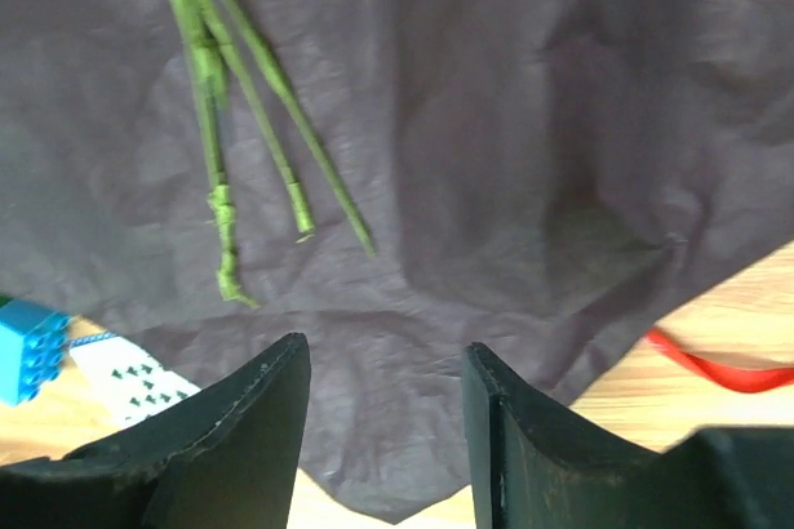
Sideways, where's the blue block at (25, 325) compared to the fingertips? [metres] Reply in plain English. In the left-right direction, the blue block at (25, 325) is displaced from the claw by 0.181 m to the left.
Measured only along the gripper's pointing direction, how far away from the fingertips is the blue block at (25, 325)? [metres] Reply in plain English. Along where the gripper points, the separation between its tips and the blue block at (25, 325) is 0.073 m.
